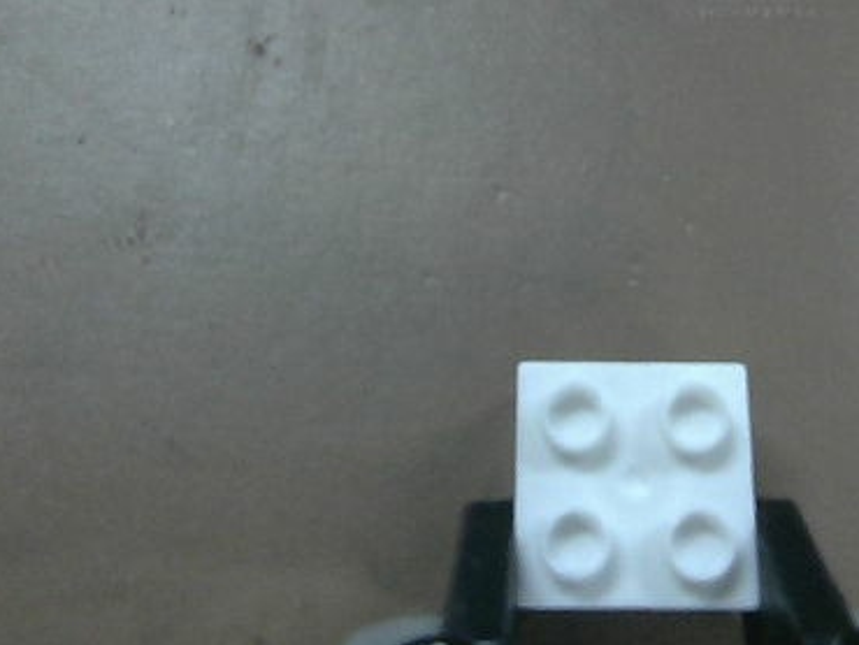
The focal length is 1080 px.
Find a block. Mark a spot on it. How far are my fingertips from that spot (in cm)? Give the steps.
Where the fingertips would meet: pixel (629, 569), depth: about 16.0 cm
Block: pixel (634, 506), depth: about 14.2 cm
Ahead = object depth - fingertip depth = 14.2 - 16.0 = -1.8 cm
Right of the fingertips: about -0.1 cm
Down from the fingertips: about -1.5 cm
Total distance = sqrt(ahead^2 + right^2 + down^2) = sqrt((-1.8)^2 + (-0.1)^2 + (-1.5)^2) = 2.3 cm
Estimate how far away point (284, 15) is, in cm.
19.2
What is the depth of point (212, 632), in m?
0.157
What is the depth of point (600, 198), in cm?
18.2
